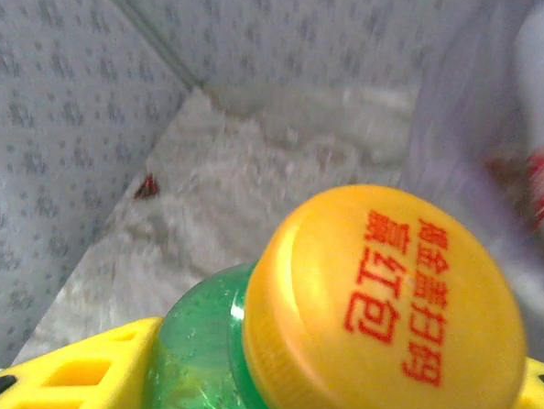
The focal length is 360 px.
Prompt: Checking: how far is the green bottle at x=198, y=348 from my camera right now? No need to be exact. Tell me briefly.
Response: Somewhere near 7 centimeters.

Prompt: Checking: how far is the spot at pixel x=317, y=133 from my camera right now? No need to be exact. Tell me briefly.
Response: Somewhere near 59 centimeters.

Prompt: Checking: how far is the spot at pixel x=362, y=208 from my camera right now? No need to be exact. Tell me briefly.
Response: Somewhere near 6 centimeters.

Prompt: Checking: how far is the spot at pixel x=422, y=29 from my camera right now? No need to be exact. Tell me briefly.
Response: Somewhere near 47 centimeters.

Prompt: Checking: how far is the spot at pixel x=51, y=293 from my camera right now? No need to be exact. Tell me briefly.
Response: Somewhere near 73 centimeters.

